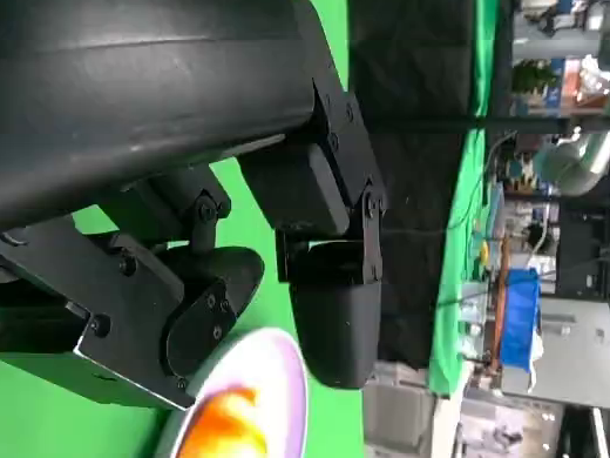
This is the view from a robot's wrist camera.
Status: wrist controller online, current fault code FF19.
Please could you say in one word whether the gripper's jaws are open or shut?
Open
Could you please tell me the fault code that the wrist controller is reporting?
FF19
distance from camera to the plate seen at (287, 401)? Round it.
about 40 cm
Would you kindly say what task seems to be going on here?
The robot seems to be working with an orange item on a plate, perhaps to pick it up or having just put it down.
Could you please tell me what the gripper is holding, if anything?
Nothing that can be seen
